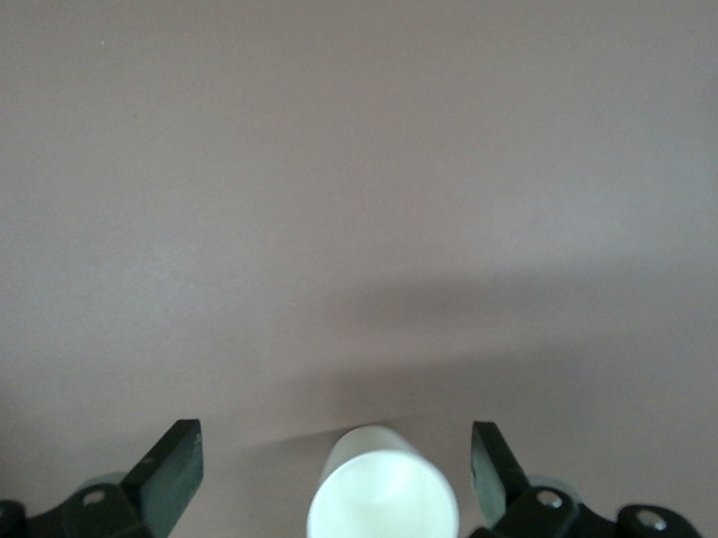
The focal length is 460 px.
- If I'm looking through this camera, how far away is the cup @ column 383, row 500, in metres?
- 0.311 metres.
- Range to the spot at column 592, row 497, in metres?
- 0.327 metres.
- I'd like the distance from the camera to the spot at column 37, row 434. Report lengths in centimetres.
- 30.0 centimetres.
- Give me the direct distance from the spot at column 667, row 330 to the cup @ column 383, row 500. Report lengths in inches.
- 9.7 inches.
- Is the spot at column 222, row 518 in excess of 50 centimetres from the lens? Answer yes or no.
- No.
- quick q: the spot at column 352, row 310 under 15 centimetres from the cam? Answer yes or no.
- No.
